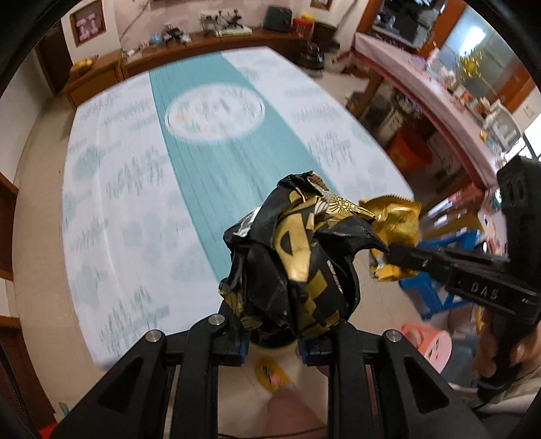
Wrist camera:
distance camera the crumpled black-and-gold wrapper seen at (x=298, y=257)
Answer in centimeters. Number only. 6.1
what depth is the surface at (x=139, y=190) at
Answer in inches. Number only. 10.9
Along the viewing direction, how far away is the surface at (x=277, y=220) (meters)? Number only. 0.069
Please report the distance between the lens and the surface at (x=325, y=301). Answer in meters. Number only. 0.060
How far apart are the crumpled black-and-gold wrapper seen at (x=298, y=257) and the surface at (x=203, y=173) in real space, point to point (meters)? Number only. 0.281
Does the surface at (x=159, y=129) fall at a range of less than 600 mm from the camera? Yes
